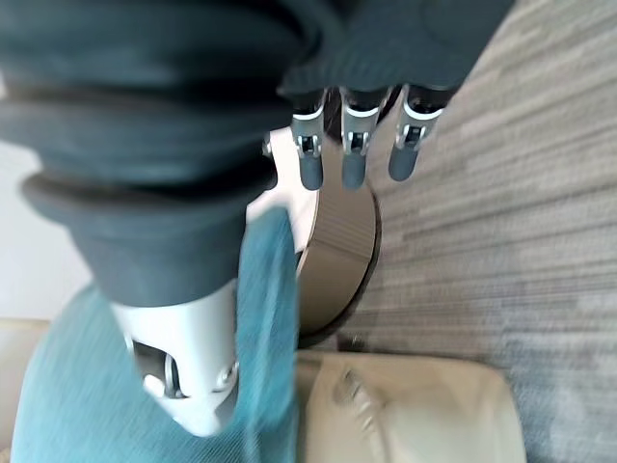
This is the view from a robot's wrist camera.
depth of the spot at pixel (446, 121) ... 31.6 inches
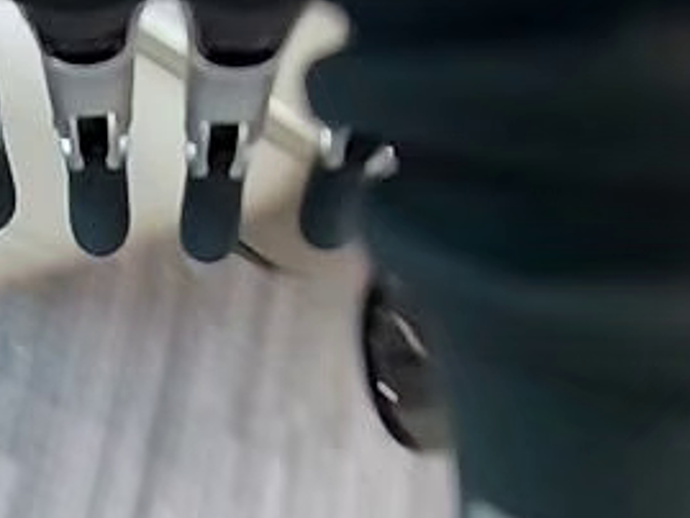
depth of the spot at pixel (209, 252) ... 7.5 inches
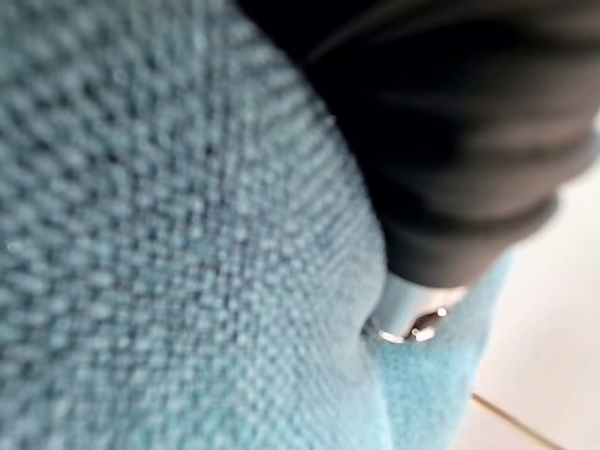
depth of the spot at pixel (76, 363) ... 1.7 inches
